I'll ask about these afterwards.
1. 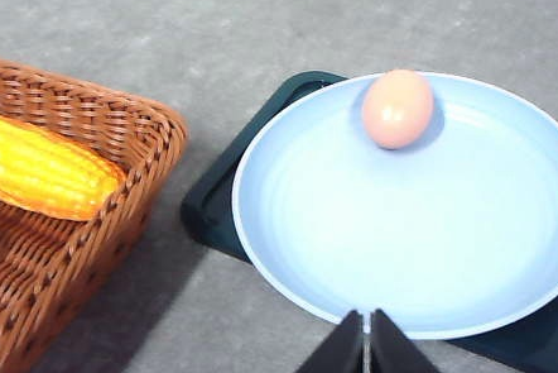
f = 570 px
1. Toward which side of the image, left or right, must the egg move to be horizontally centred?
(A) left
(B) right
(A)
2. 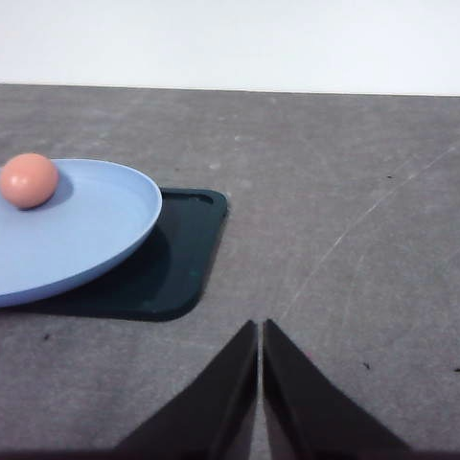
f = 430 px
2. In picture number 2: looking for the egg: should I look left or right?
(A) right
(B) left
(B)
